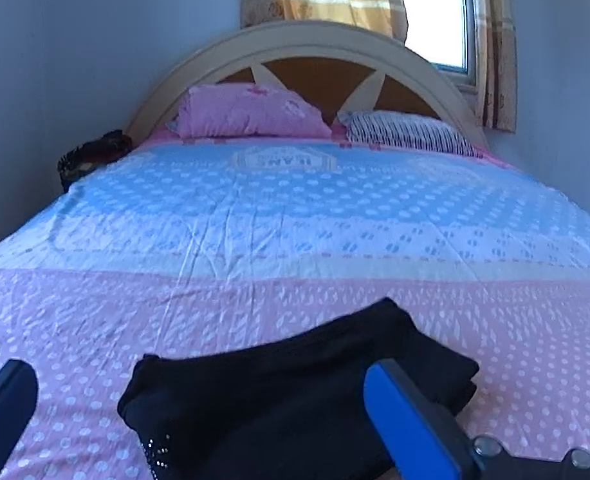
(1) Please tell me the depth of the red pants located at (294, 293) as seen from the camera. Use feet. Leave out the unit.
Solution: not in this picture
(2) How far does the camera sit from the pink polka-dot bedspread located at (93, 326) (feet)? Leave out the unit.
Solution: 1.3
